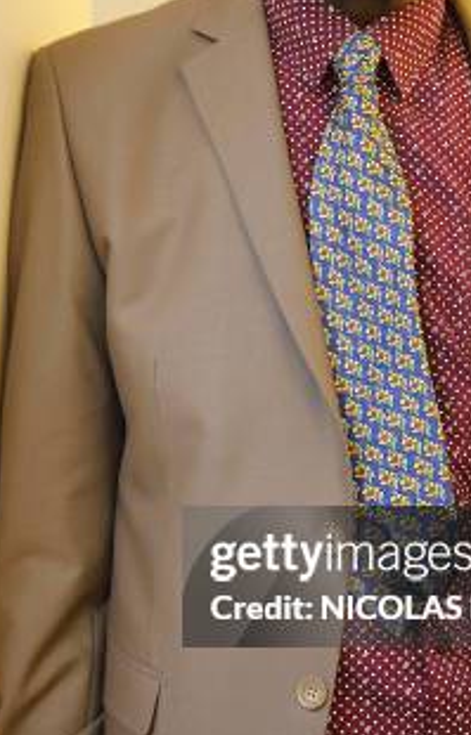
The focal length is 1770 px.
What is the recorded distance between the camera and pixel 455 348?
1.48 meters

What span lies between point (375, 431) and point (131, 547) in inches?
8.6

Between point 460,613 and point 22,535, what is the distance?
1.21 feet

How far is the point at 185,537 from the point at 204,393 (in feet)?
0.38

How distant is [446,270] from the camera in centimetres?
149

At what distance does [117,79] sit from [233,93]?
0.10 meters

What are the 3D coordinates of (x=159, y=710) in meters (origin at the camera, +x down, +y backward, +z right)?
(0.27, -1.42, -0.06)

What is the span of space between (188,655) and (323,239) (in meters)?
0.35

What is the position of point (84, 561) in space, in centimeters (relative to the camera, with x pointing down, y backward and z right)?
(16, -145, -12)

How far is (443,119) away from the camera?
155 centimetres

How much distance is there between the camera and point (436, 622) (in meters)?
1.46

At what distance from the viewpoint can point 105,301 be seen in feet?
4.72

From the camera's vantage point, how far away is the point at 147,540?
4.68 ft

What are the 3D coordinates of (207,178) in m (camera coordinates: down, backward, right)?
(-0.15, -1.44, -0.02)

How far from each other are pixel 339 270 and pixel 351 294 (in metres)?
0.02

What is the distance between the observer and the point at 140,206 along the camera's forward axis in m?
1.42

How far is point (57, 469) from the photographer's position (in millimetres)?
1423

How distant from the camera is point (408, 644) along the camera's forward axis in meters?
1.44
